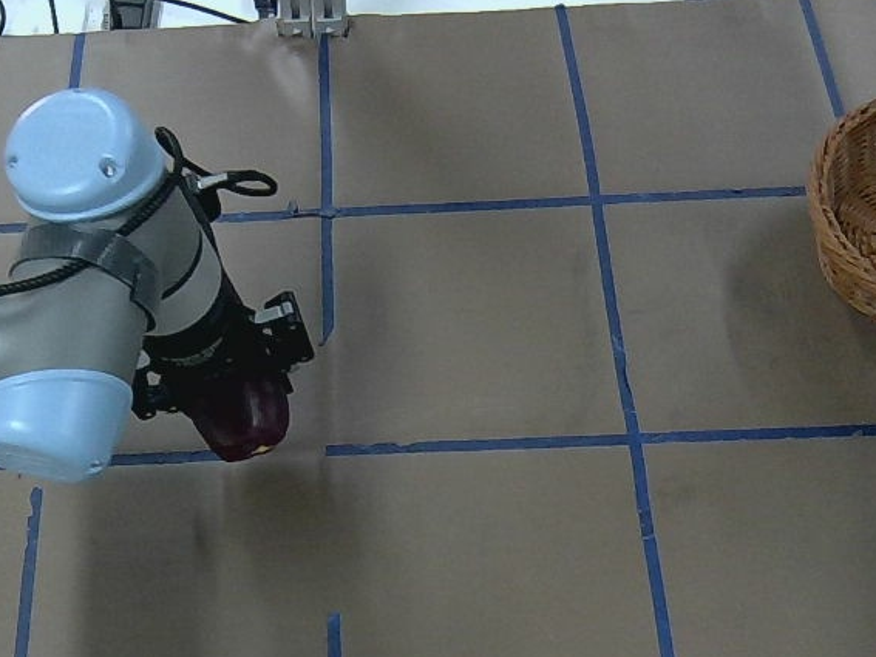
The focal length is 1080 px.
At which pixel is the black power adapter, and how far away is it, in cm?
(127, 11), 116.9 cm
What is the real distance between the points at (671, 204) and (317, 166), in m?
0.321
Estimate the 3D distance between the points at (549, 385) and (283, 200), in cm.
29.7
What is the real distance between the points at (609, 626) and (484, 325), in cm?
27.8
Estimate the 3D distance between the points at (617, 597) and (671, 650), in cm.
5.4
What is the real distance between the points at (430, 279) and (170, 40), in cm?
38.7
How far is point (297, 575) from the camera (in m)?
0.840
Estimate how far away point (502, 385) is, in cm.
90.2
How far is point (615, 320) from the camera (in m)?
0.919
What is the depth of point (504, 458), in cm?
87.1
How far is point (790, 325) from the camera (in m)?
0.908
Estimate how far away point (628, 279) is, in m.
0.938
